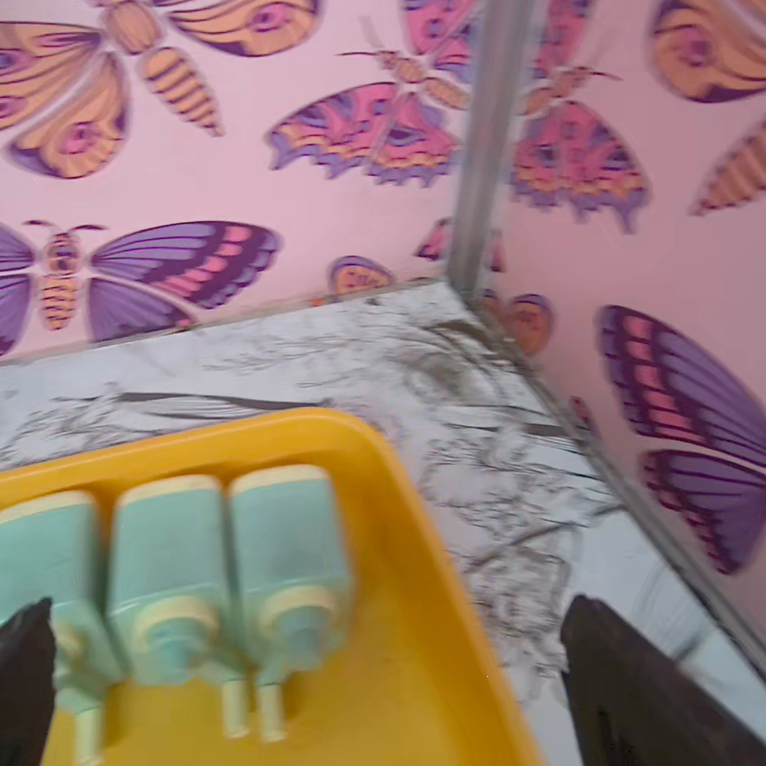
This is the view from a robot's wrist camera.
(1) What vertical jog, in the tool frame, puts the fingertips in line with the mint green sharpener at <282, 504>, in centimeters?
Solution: Move 10.1 centimeters down.
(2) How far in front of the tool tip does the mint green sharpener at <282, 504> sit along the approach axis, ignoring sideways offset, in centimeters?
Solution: Still 13.9 centimeters.
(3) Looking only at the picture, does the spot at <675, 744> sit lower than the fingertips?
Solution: Yes.
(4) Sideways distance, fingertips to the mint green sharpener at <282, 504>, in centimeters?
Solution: Maybe 1.5 centimeters to the left.
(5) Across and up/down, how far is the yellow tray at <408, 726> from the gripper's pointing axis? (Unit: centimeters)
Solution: You'd move 4.8 centimeters to the right and 19.0 centimeters down.
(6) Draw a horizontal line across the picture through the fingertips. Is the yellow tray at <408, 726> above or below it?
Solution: In the picture, the yellow tray at <408, 726> is below the fingertips.
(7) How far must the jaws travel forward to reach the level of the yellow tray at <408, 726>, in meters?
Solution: About 0.091 meters along the axis.
